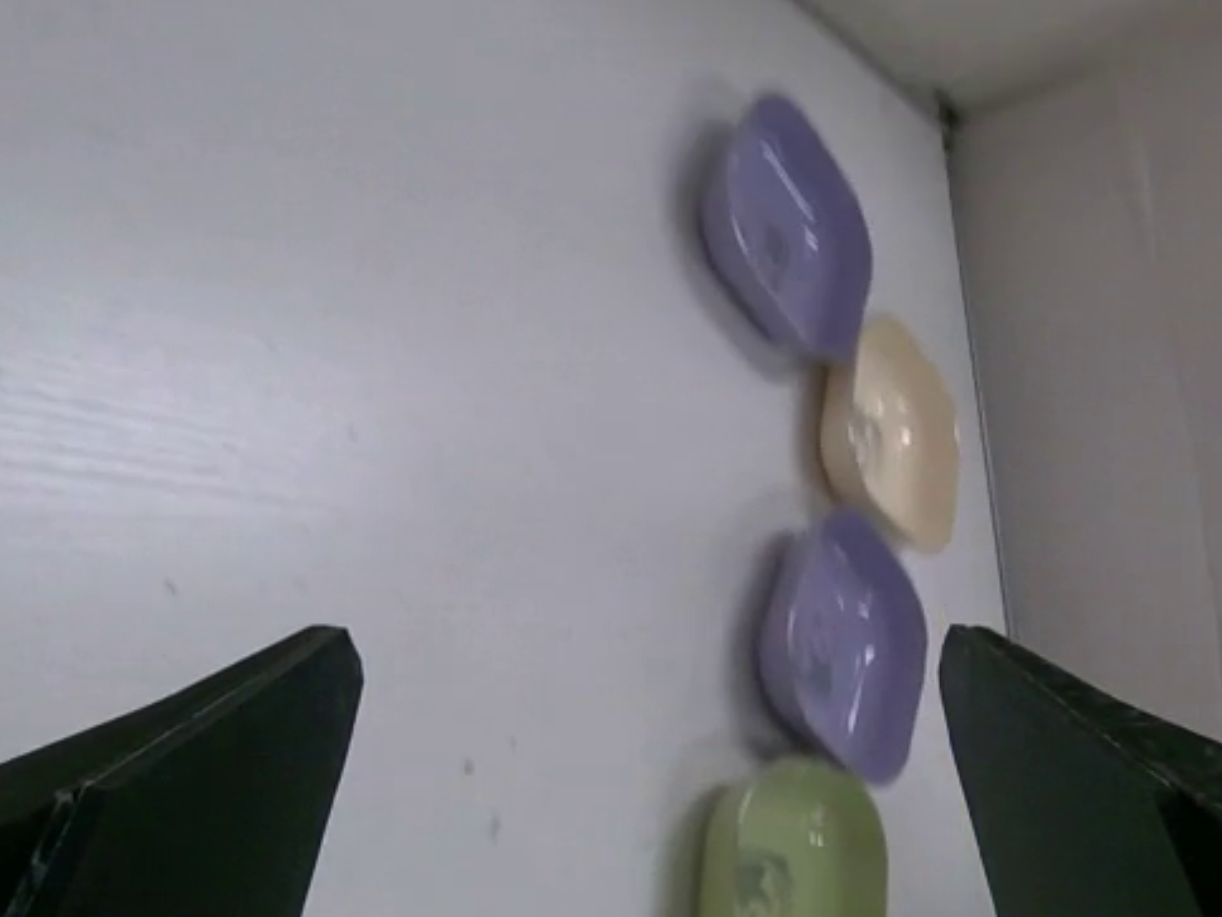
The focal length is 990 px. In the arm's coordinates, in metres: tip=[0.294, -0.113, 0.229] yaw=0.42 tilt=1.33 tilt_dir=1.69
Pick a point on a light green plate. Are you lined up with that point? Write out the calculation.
Light green plate: pixel (796, 862)
Going straight down, the gripper lands at: (88, 738)
Offset right in the picture ≈ 0.362 m
Offset up in the picture ≈ -0.040 m
Picture right, in the arm's axes = (cos(yaw), sin(yaw)) = (cos(0.42), sin(0.42)) = (0.913, 0.408)
Picture up, in the arm's axes = (-sin(yaw), cos(yaw)) = (-0.408, 0.913)
Move = offset right * picture right + offset up * picture up = 0.362 * (0.913, 0.408) + (-0.040) * (-0.408, 0.913) = (0.347, 0.111) m
Target = tip + move = (0.294, -0.113) + (0.347, 0.111) = (0.641, -0.002) m
Distance to move = sqrt(0.347^2 + 0.111^2) = 0.364 m
Lined up (within 0.02 m)? 0.364 >= 0.02, so no
